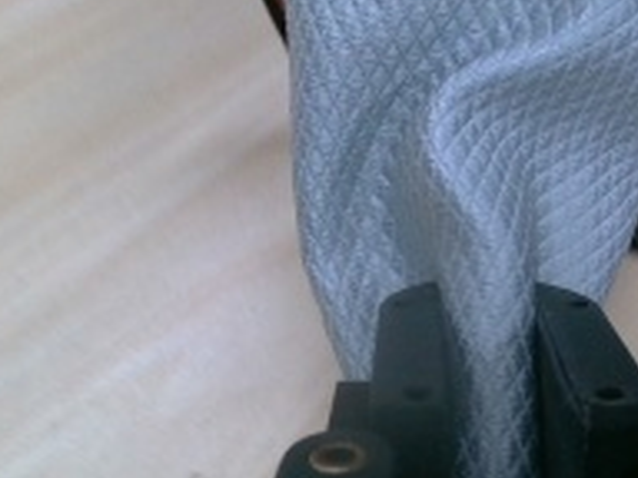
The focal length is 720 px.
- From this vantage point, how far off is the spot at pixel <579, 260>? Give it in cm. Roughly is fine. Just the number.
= 10
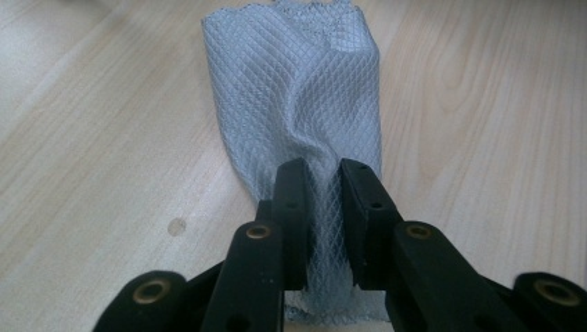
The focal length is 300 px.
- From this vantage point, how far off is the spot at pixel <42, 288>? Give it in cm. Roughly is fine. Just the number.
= 10
